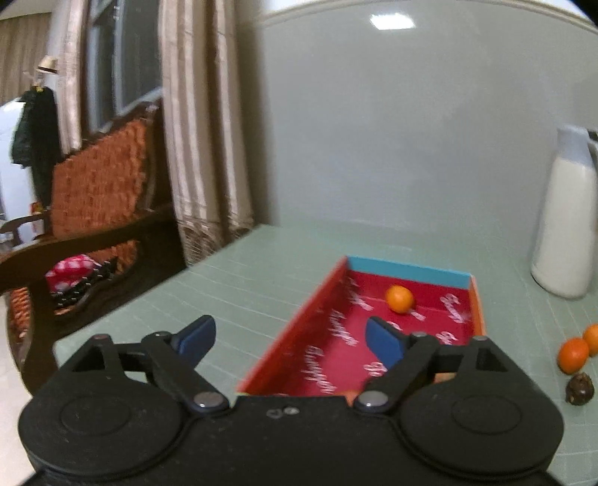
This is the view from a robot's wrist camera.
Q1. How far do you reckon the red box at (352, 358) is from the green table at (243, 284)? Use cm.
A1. 21.1 cm.

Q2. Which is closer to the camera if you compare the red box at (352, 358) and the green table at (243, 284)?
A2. The red box.

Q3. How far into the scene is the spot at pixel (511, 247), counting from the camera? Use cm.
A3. 42.5 cm.

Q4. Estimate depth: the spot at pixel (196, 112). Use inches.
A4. 20.9 in.

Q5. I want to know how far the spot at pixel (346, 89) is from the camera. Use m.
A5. 0.494 m.

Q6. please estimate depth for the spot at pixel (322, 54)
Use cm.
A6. 48.4 cm.

